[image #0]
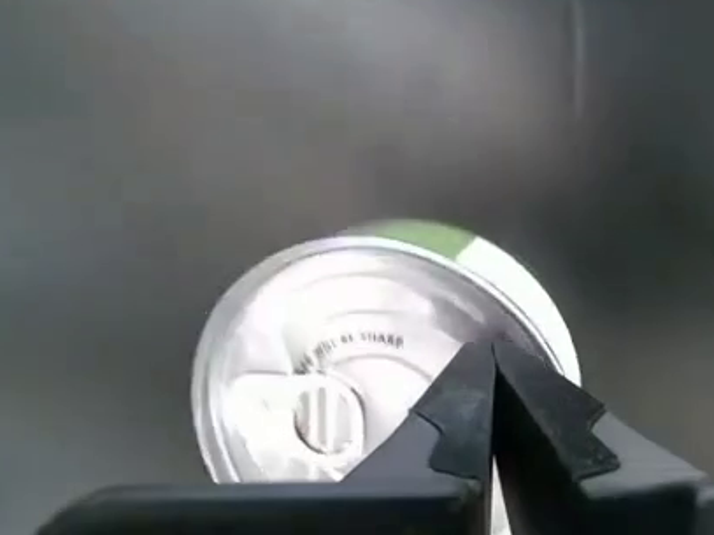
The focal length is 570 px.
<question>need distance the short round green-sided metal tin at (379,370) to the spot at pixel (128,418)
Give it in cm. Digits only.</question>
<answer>11.3</answer>
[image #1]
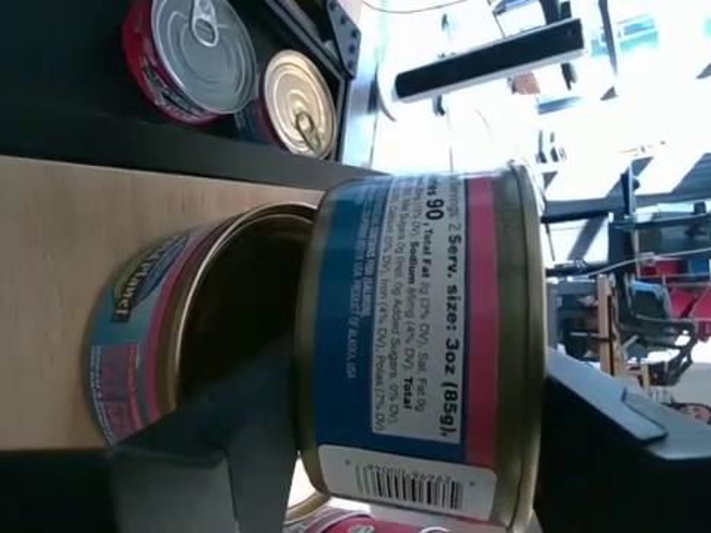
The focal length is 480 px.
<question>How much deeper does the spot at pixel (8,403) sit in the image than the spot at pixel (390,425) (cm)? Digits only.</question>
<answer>2.6</answer>
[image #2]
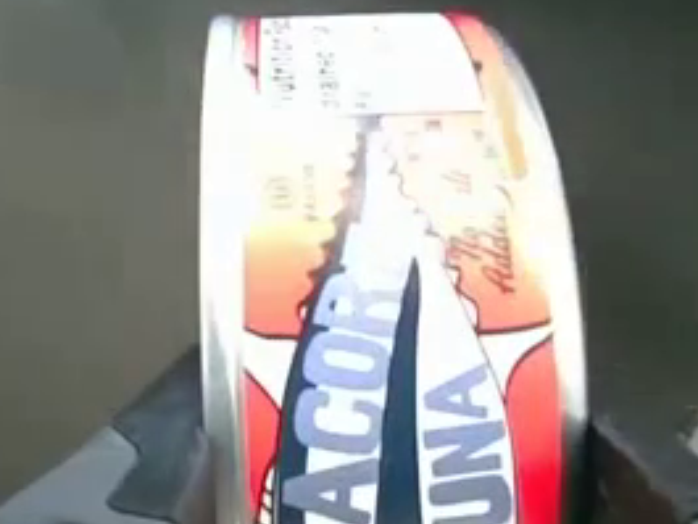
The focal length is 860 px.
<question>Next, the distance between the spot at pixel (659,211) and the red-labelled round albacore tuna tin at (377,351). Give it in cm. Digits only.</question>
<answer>20.4</answer>
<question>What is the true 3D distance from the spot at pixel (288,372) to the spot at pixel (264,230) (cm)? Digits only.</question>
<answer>1.4</answer>
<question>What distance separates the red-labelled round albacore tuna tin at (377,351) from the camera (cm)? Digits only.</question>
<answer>7.9</answer>
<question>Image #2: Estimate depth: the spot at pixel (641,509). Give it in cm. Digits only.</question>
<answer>6.9</answer>
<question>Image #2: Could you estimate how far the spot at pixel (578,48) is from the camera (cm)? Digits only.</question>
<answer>26.4</answer>
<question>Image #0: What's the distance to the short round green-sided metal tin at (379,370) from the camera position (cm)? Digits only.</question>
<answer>11.9</answer>
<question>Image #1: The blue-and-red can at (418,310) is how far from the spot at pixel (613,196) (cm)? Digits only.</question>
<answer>407.6</answer>
